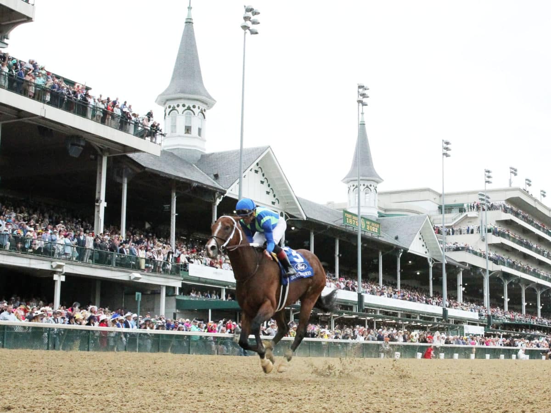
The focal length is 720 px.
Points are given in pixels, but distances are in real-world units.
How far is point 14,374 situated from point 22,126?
16781mm

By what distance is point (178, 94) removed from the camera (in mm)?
41875

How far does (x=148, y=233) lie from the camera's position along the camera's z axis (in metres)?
32.0

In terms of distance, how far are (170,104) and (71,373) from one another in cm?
3473

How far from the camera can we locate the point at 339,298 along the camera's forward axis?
126 ft

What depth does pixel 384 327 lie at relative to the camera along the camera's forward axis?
42.1m

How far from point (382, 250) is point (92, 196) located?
2156 centimetres

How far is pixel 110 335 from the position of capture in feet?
52.9

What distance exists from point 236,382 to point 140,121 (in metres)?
19.3

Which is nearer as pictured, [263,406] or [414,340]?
[263,406]

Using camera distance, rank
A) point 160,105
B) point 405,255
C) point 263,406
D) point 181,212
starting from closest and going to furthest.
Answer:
point 263,406 < point 181,212 < point 160,105 < point 405,255

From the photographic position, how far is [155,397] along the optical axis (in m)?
6.89

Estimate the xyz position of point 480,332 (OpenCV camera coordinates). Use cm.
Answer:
(1454, 892, 5078)

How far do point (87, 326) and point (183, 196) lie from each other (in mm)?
18470

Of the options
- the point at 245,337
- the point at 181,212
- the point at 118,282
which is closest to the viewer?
the point at 245,337

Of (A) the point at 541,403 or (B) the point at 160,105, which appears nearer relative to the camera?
(A) the point at 541,403

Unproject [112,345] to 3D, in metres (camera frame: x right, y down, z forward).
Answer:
(-3.66, 3.12, 16.11)

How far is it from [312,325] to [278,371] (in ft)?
66.8

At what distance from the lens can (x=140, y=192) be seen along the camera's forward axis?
108 ft

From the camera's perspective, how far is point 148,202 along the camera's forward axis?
3516cm

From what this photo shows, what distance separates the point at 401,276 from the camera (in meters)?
62.8

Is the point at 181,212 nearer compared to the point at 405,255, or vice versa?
the point at 181,212

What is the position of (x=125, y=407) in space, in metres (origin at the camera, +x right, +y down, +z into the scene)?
(-1.30, 1.74, 6.21)
